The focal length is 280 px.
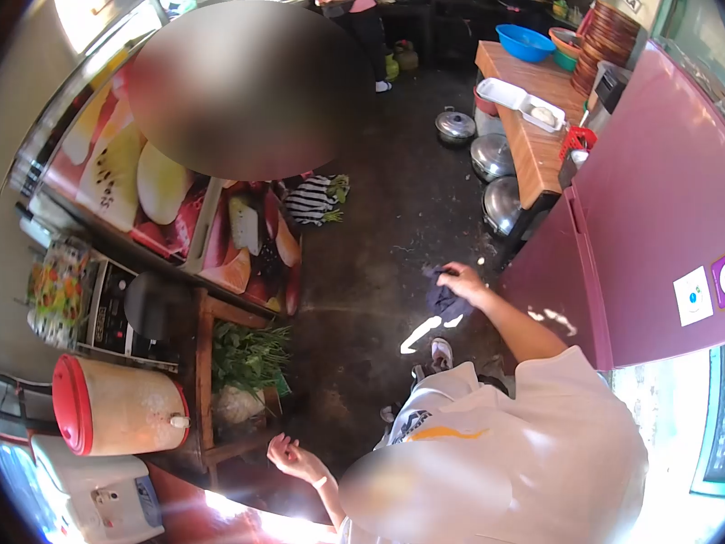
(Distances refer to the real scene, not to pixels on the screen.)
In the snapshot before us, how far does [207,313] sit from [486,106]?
1.878 m

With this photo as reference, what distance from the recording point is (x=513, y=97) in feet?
2.707

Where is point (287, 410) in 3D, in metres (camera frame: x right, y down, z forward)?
(-0.373, 0.670, 1.202)

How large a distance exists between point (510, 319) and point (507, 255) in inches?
39.18

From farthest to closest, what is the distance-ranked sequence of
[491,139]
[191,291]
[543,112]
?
[491,139] > [543,112] > [191,291]

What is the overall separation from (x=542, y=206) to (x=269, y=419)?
4.863 ft

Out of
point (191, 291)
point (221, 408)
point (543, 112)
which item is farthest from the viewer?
point (221, 408)

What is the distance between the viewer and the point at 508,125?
946 mm

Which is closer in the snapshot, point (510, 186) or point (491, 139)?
point (510, 186)

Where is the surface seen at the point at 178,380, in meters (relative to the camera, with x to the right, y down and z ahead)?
(-0.549, 0.322, 0.651)

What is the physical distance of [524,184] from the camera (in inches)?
33.73

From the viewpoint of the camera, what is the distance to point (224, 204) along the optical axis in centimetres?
85.5

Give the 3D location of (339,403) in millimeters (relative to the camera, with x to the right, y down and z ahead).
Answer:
(-122, 649, 1269)

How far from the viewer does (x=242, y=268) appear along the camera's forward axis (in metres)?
0.955

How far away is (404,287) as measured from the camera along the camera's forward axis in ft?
4.976

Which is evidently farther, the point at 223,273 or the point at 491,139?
the point at 491,139

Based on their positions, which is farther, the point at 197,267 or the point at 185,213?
the point at 197,267

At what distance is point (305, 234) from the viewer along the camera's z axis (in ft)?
5.412

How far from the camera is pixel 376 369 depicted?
1.359 m

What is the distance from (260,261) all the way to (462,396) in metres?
0.949

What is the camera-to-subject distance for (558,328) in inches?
53.97

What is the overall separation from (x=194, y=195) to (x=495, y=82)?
1.224 metres

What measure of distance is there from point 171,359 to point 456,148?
2016mm
